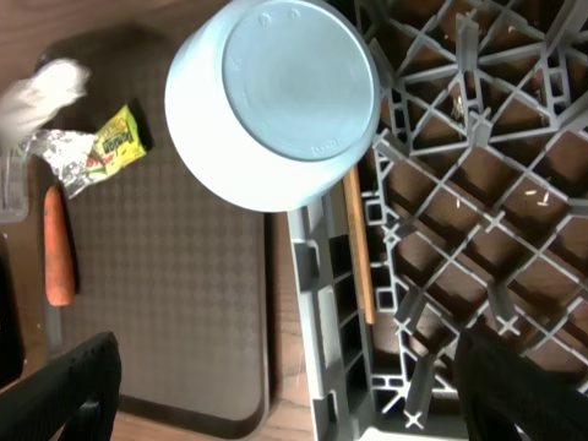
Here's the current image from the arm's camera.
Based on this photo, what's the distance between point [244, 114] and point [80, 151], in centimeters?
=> approx 34.1 centimeters
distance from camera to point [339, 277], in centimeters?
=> Approximately 28.6 centimeters.
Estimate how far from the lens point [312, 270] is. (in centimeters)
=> Around 25.3 centimeters.
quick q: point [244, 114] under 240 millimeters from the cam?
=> Yes.
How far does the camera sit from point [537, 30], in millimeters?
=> 267 millimeters from the camera.
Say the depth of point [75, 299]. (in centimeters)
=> Somewhere near 46.0 centimeters.
